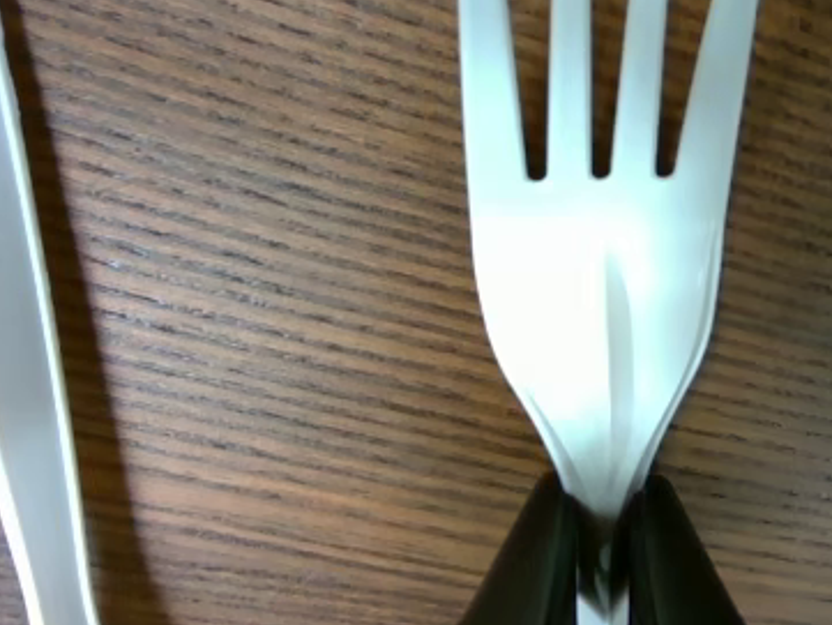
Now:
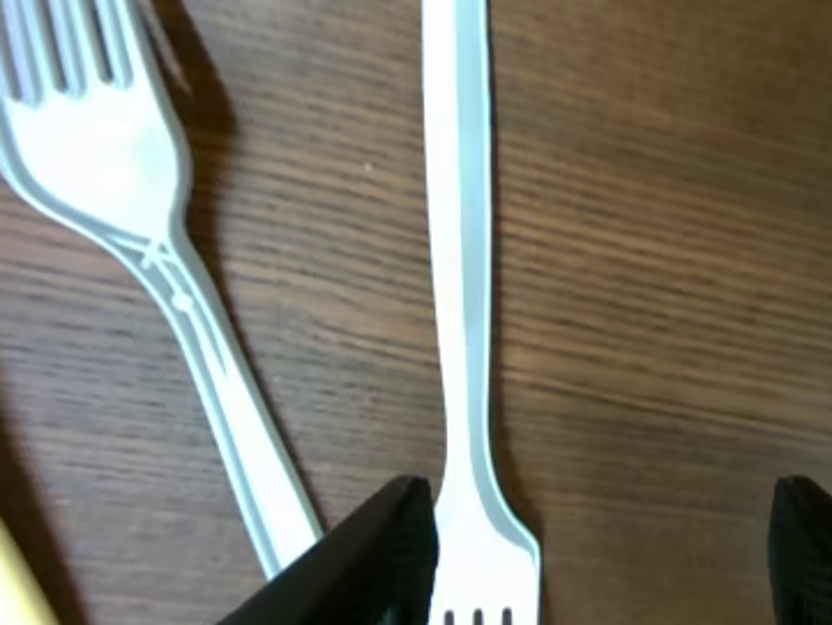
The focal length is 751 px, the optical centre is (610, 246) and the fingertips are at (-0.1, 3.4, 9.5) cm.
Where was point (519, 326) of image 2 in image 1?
[150, 448]
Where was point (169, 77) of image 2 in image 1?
out of view
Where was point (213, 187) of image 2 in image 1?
out of view
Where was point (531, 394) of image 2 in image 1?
[188, 542]
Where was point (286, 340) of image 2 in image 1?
out of view
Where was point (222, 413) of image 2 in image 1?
out of view
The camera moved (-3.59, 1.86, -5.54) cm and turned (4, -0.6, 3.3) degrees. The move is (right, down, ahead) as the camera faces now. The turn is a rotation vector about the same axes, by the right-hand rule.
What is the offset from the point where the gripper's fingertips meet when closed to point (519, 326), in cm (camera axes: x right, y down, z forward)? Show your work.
In image 1: (150, 448)
Lens distortion: small
Without the rotation = (150, 448) rotated by (-4, 0.6, -3.3) degrees = (165, 531)
Shift in x = 165 - 519 = -354 px
Pixels from centre = 165 - 610 = -445 px
Depth = (focal length · move right - pixels from centre · move ahead) / shift = (751 · (-3.59) - (-445) · (-5.54)) / (-354) = (-2696.09 - 2465.3) / (-354) = -5161.39 / (-354) = 14.6 cm
Right of the camera = (x - centre x) · depth / focal length = (519 - 610) · 14.6 / 751 = -1.8 cm
Down from the camera = (y - centre y) · depth / focal length = (326 - 246) · 14.6 / 751 = 1.6 cm
Offset = (right, down, depth) - fingertips = (-1.8, 1.6, 14.6) - (-0.1, 3.4, 9.5) = (-1.7, -1.8, 5.1) cm
Would closing now pinch that exact spot? no
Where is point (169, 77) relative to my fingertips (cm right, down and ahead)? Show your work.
In image 1: out of view, so can't triangulate
Estimated depth ≈ 12.4 cm
Right of the camera = (x - centre x) · depth / focal length = (169 - 610) · 12.4 / 751 = -7.3 cm
Down from the camera = (y - centre y) · depth / focal length = (77 - 246) · 12.4 / 751 = -2.8 cm
Offset = (right, down, depth) - fingertips = (-7.3, -2.8, 12.4) - (-0.1, 3.4, 9.5) = (-7.2, -6.2, 2.9) cm
Would closing now pinch that exact spot? no
